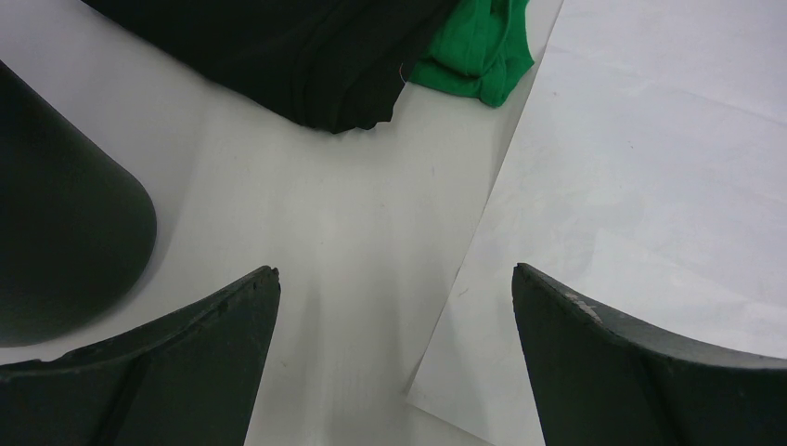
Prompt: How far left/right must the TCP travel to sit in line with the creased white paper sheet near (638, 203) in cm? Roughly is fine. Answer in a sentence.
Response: The arm's lateral step to align the jaws with the creased white paper sheet is 14 cm to the right.

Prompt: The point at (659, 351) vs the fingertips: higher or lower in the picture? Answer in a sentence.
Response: The point at (659, 351) is lower in the picture.

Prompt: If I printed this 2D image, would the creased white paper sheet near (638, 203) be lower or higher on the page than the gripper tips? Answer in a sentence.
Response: The creased white paper sheet near (638, 203) is higher in the 2D image.

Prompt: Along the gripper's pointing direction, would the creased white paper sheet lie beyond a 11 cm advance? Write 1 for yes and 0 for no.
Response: 0

